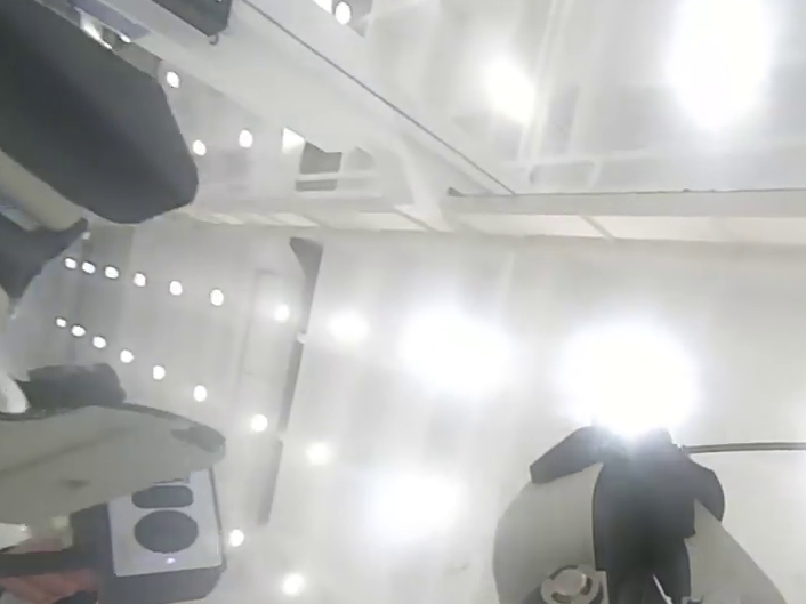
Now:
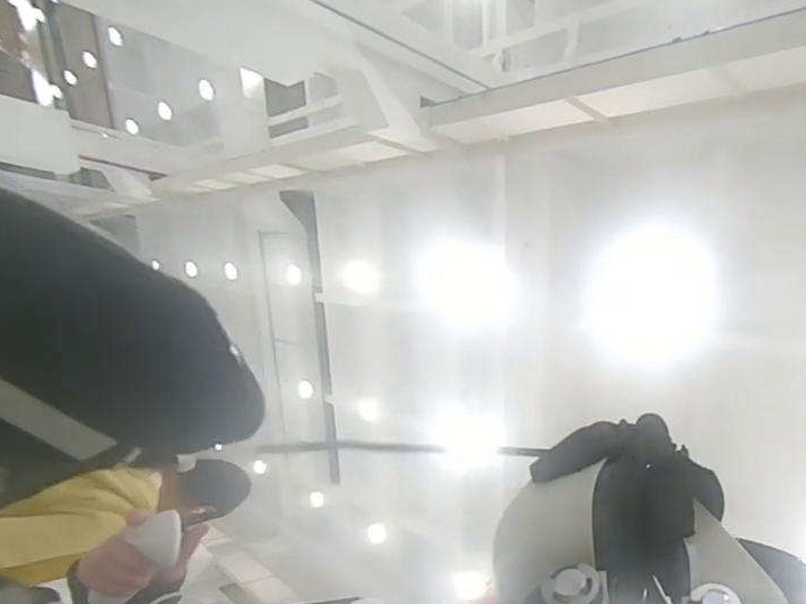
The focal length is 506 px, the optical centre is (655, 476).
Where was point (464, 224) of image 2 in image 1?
[463, 299]
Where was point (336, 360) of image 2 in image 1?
[300, 399]
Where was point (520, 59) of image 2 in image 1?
[546, 177]
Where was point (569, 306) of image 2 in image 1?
[549, 390]
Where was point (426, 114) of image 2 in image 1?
[451, 202]
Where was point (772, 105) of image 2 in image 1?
[759, 256]
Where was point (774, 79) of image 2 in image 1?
[764, 236]
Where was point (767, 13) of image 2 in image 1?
[764, 185]
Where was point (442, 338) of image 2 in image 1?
[416, 397]
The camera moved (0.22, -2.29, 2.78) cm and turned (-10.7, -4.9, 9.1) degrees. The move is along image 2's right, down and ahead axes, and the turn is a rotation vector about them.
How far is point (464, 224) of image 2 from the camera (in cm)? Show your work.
Match in image 1: (463, 299)
Lens distortion: small
With the camera's turn undone = (463, 299) rotated by (10.7, 4.9, -9.1) degrees = (464, 225)
Parallax in y = 225 - 224 = 1 px, too small to triangulate
Depth ~ 839.8 cm
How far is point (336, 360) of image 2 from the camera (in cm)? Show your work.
Match in image 1: (300, 399)
Lens distortion: small
With the camera's turn undone = (300, 399) rotated by (10.7, 4.9, -9.1) degrees = (335, 360)
Parallax in x = 335 - 336 = -1 px, too small to triangulate
Depth ~ 1035.9 cm
